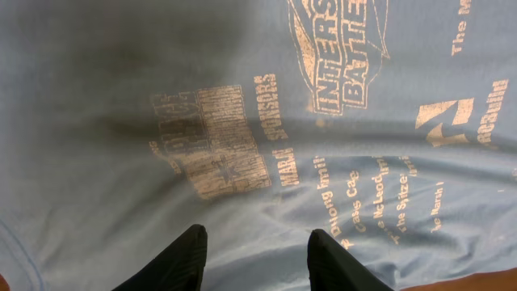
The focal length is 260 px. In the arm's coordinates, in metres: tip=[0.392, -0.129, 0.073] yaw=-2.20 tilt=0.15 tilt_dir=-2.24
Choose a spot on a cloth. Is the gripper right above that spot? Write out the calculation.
Cloth: pixel (241, 121)
Going straight down, the gripper lands at: (240, 142)
Offset right in the picture: about 0.001 m
Offset up in the picture: about 0.013 m
Picture right, in the arm's axes = (cos(yaw), sin(yaw)) = (cos(-2.20), sin(-2.20)) = (-0.589, -0.808)
Picture up, in the arm's axes = (-sin(yaw), cos(yaw)) = (0.808, -0.589)
Move = offset right * picture right + offset up * picture up = 0.001 * (-0.589, -0.808) + 0.013 * (0.808, -0.589) = (0.010, -0.008) m
New position = tip + move = (0.392, -0.129) + (0.010, -0.008) = (0.402, -0.137) m
Distance to move = sqrt(0.010^2 + (-0.008)^2) = 0.013 m
Lined up (within 0.02 m)? 0.013 < 0.02, so yes
